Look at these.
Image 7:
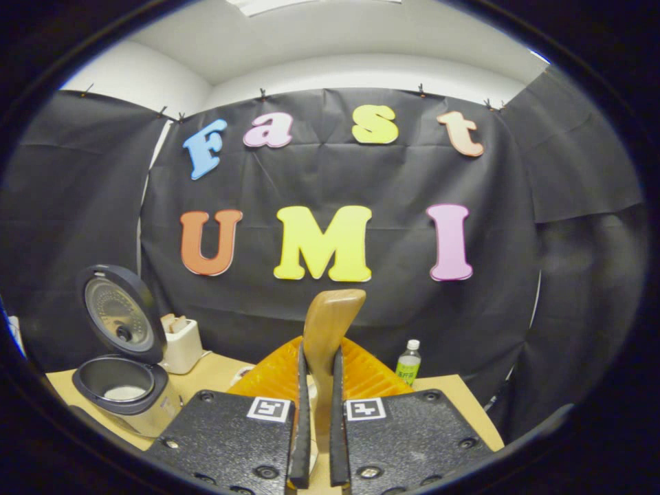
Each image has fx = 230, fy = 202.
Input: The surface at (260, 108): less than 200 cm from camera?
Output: yes
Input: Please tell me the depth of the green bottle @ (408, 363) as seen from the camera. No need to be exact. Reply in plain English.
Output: The camera sees the green bottle @ (408, 363) at a depth of 46 cm.
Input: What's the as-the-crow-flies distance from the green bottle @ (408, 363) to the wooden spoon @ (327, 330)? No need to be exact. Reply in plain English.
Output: The estimated distance from the wooden spoon @ (327, 330) to the green bottle @ (408, 363) is 50 cm.
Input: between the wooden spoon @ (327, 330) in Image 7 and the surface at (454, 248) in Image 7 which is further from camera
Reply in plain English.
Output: Ranking the wooden spoon @ (327, 330) in Image 7 and the surface at (454, 248) in Image 7 by depth, the farther comes out as the surface at (454, 248) in Image 7.
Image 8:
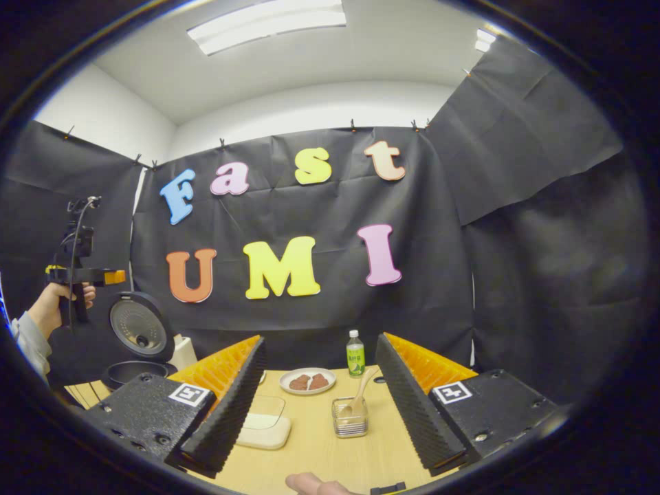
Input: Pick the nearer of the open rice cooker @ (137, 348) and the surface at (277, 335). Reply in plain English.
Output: Of the open rice cooker @ (137, 348) and the surface at (277, 335), the shallower in depth is the open rice cooker @ (137, 348).
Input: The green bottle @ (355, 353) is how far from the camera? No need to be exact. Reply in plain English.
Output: From the viewpoint of this photo, the green bottle @ (355, 353) is 64 cm away.
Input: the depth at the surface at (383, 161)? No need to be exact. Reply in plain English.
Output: In camera coordinates, the surface at (383, 161) has a depth of 103 cm.
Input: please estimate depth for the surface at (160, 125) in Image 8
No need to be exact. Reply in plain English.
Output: The distance from the camera to the surface at (160, 125) in Image 8 comes out to 142 cm.
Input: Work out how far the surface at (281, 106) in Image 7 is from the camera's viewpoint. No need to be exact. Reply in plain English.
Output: Seen from the camera, the surface at (281, 106) in Image 7 lies at a depth of 80 cm.
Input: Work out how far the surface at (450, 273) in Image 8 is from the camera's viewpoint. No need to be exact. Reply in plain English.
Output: Relative to the camera, the surface at (450, 273) in Image 8 sits at a depth of 88 cm.
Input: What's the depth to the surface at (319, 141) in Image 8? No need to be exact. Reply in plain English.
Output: The distance from the camera to the surface at (319, 141) in Image 8 is 107 cm.
